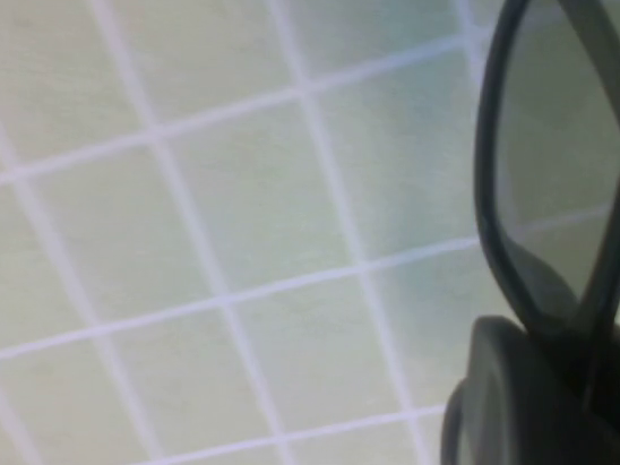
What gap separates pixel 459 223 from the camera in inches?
7.07

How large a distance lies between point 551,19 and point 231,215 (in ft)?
0.296

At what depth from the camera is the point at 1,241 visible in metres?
0.190

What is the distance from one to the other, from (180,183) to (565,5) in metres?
0.101

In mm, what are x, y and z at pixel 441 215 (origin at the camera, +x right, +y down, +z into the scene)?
(34, -4, 179)

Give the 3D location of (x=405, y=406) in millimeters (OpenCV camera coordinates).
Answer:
(28, 51, 201)

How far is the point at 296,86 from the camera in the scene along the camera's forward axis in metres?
0.169

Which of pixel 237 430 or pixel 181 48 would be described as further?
pixel 237 430

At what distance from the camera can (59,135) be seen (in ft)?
0.583

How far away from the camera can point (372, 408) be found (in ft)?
0.664

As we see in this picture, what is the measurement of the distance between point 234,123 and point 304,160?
20mm

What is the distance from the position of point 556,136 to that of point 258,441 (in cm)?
12.2

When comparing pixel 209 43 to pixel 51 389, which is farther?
pixel 51 389

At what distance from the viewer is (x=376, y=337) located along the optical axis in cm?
19.3

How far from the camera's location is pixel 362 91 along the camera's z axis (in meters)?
0.169

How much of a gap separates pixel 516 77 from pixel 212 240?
87 millimetres

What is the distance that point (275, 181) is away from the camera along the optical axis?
179 mm

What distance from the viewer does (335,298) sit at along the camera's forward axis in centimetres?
19.0

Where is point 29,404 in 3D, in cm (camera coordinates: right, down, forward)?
(-8.6, 5.3, 21.0)

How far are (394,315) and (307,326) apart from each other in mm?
25
